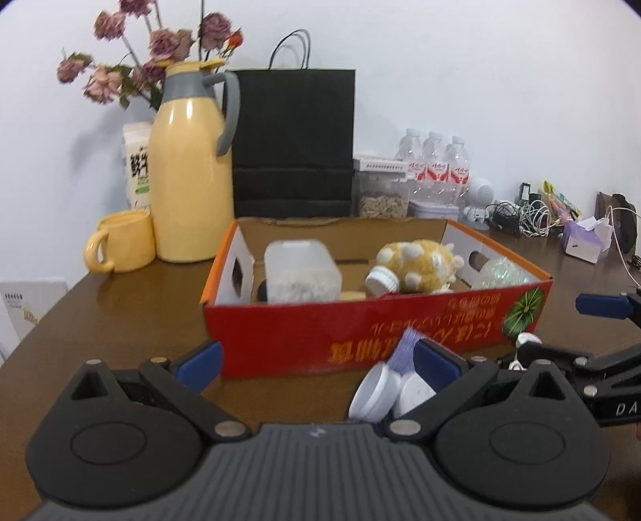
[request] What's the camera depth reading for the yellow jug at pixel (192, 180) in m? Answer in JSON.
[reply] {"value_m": 0.390}
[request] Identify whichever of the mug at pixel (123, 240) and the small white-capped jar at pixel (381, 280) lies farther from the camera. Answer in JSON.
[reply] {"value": "mug"}
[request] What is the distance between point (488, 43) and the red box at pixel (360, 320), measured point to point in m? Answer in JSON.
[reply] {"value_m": 0.860}
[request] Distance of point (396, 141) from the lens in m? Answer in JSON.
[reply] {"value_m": 0.649}
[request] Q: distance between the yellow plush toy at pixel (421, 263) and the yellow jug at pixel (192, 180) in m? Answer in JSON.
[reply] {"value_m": 0.325}
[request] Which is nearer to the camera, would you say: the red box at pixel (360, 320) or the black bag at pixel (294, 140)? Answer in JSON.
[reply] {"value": "red box"}
